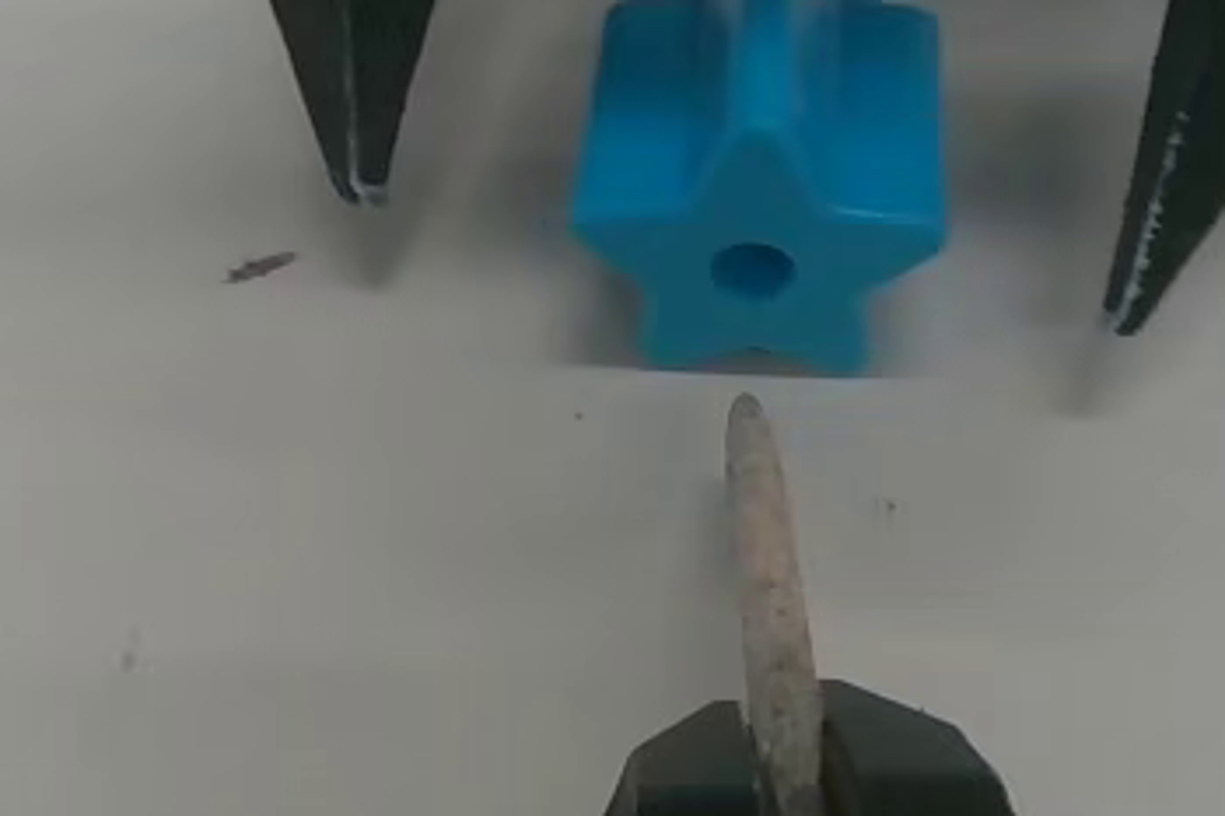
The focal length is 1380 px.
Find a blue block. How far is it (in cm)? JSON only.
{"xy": [761, 187], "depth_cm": 11.5}
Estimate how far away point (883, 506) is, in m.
0.127
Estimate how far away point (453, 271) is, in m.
0.144
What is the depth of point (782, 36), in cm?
11.6
